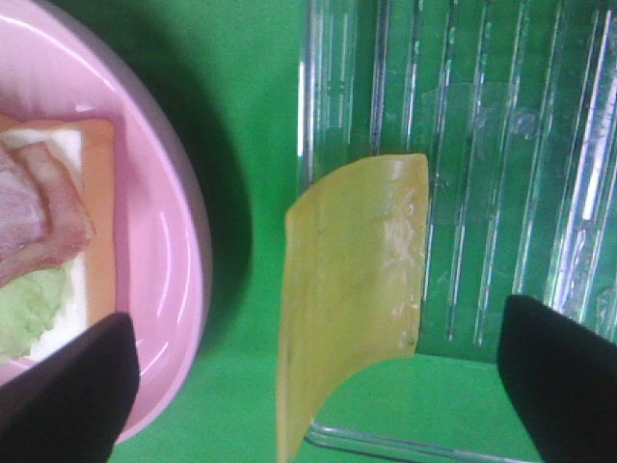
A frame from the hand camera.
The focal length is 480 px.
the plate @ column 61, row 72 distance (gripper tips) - 14.4 centimetres.
